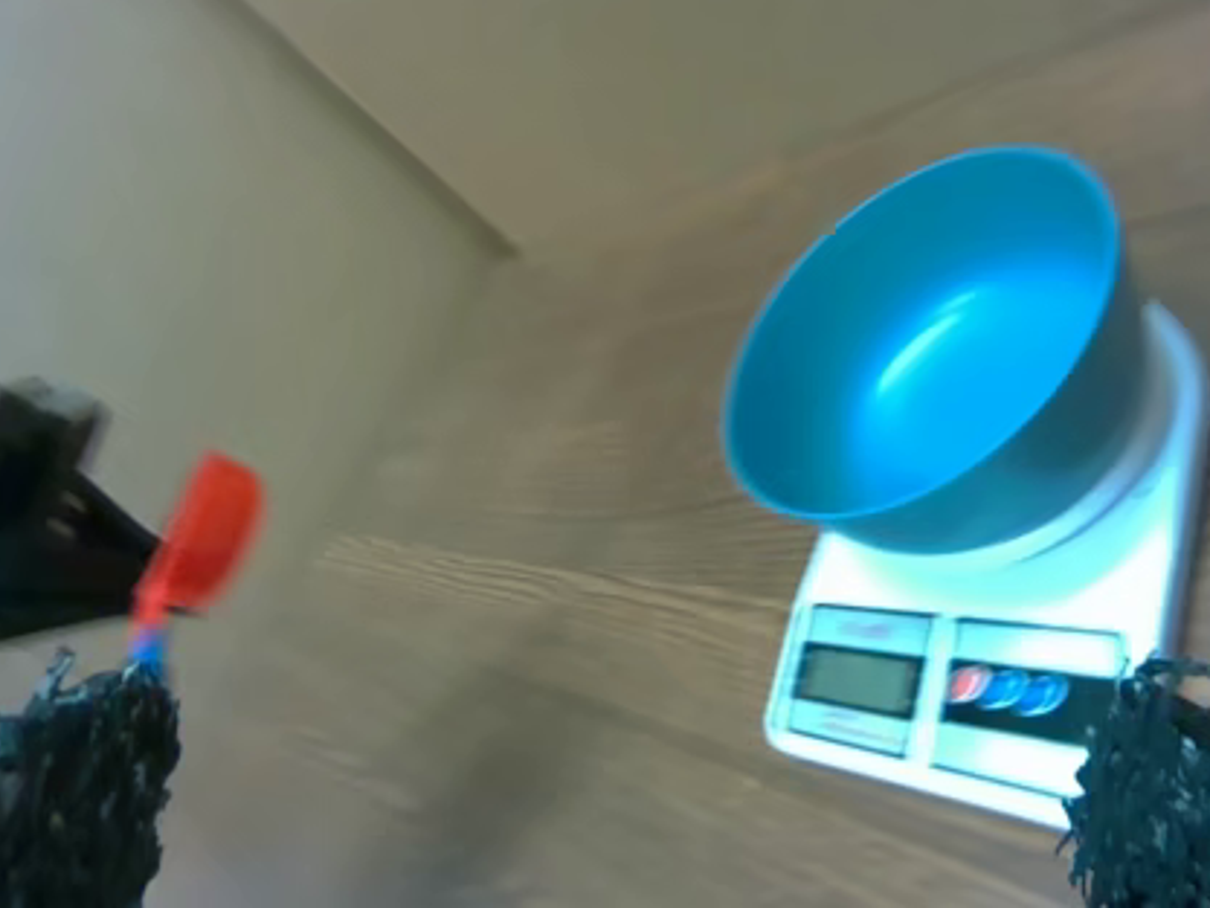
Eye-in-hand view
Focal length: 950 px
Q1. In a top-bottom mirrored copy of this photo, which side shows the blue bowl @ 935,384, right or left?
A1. right

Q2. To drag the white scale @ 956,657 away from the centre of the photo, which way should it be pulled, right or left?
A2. right

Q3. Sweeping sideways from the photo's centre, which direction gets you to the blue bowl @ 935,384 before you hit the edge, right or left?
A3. right

